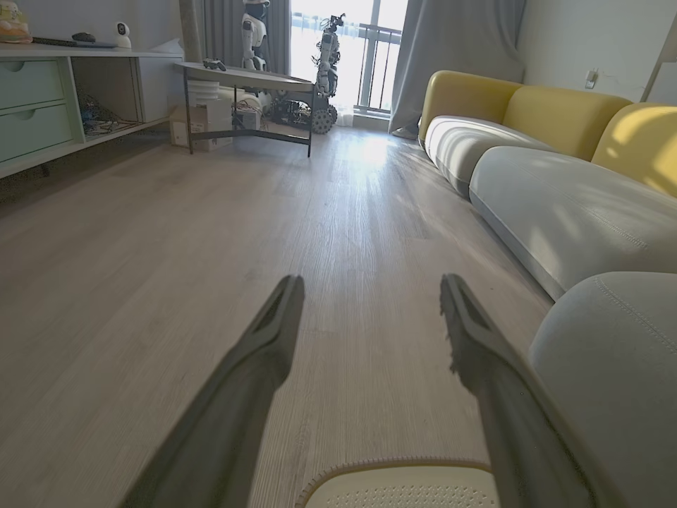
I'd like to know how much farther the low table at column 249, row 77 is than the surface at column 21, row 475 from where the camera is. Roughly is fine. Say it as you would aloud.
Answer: fifty-six inches
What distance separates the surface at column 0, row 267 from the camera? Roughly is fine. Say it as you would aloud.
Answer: thirty-nine inches
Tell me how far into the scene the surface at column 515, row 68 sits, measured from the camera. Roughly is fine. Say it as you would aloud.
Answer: one hundred twenty-six inches
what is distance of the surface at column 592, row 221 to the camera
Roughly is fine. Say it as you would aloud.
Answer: thirty-four inches
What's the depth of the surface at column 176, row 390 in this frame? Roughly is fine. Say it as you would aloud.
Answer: twenty-seven inches
